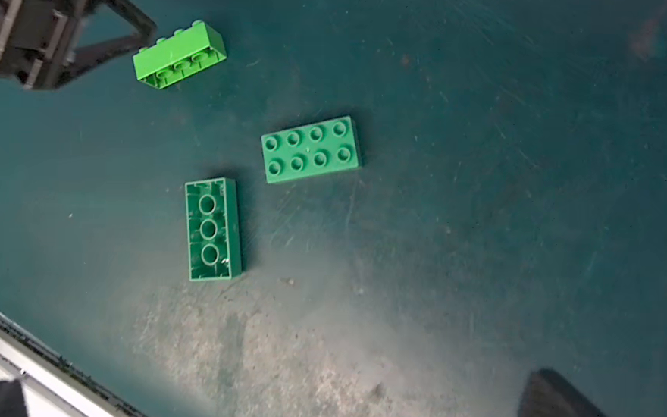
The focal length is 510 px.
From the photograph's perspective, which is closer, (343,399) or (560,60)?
(560,60)

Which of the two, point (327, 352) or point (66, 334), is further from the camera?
point (66, 334)

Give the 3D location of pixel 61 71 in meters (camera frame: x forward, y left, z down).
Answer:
(0.243, 0.143, -0.067)

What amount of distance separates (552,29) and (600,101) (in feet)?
0.160

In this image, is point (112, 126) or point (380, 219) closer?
point (380, 219)

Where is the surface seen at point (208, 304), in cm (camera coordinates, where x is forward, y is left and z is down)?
(37.4, 9.2, 6.3)

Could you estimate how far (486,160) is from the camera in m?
0.338

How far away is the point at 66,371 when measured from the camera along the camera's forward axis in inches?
15.59

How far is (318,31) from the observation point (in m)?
0.362

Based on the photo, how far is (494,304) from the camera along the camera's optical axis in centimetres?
33.7

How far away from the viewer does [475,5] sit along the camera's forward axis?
13.43 inches

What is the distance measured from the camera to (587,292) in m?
0.327

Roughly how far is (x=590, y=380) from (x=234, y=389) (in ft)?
0.703

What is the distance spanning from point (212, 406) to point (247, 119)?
0.625ft

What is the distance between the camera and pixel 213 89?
37.7 cm

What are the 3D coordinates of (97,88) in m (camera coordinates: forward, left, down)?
(0.399, 0.200, -0.095)

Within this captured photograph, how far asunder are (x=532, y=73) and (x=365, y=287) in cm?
16.4

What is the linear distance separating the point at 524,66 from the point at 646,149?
3.05 inches

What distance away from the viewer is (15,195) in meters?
0.414

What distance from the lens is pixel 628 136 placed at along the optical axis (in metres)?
0.323

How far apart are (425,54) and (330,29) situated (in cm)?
6.8
